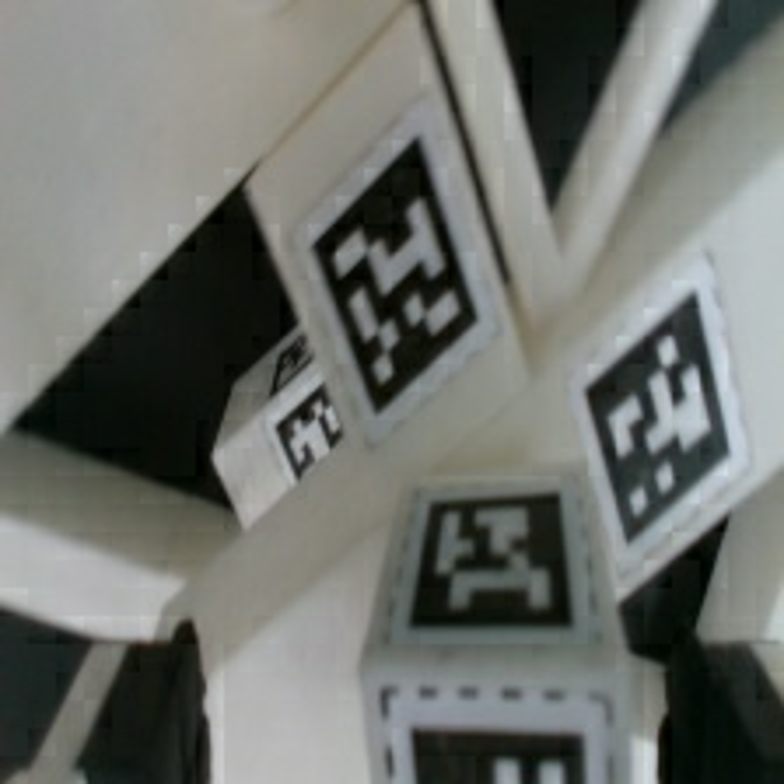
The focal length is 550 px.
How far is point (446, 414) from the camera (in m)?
0.098
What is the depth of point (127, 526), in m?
0.190
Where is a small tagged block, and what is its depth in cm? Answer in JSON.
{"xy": [281, 421], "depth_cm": 17.0}
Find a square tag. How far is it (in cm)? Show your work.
Pixel: (397, 250)
Edge pixels: (321, 298), (487, 242)
Apparent size = sqrt((487 - 321)^2 + (298 - 242)^2) = 175 px
Real size ≈ 2.8 cm
Distance = focal length * real size / apparent size = 550 * 2.8 / 175 = 8.8 cm
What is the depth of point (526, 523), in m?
0.083
